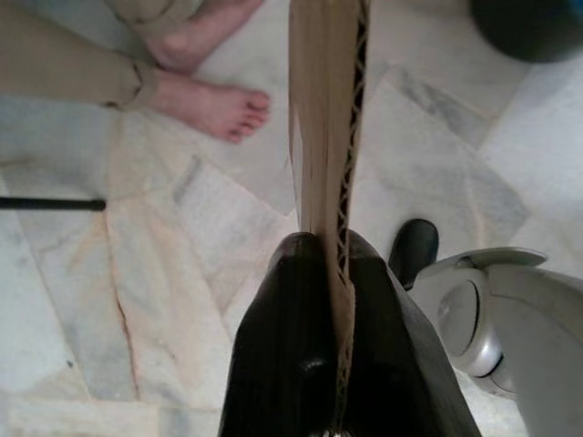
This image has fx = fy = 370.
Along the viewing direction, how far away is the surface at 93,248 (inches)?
28.4 in.
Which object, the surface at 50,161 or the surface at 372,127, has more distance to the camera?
The surface at 50,161.
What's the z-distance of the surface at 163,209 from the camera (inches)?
27.3 in.
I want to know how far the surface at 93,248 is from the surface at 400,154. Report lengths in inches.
24.0 in.
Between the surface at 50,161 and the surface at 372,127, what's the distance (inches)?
25.8 in.
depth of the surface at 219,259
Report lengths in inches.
26.7 in.
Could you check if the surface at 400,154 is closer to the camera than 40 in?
Yes.
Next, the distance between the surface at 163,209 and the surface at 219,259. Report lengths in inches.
5.6 in.
